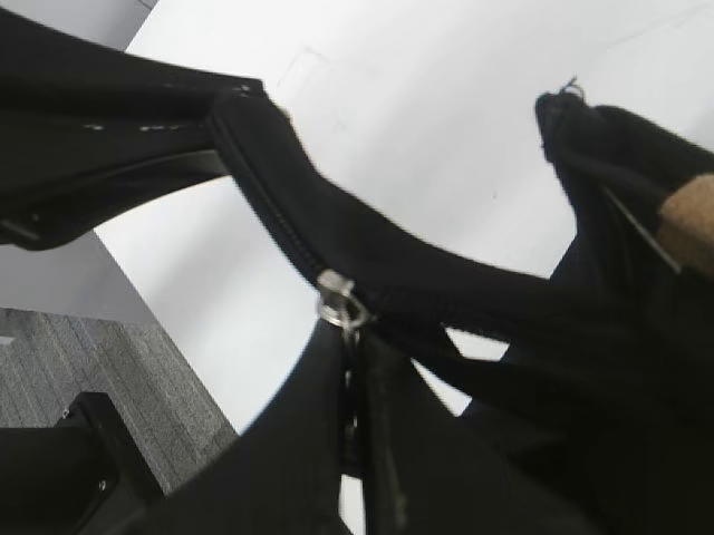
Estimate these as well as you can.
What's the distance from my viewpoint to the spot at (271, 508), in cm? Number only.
5.8
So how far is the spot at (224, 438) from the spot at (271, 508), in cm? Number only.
148.8
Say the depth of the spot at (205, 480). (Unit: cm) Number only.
6.4
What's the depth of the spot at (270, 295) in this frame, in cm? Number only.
40.3
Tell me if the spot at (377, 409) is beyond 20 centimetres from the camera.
No
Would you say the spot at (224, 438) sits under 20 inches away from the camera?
No
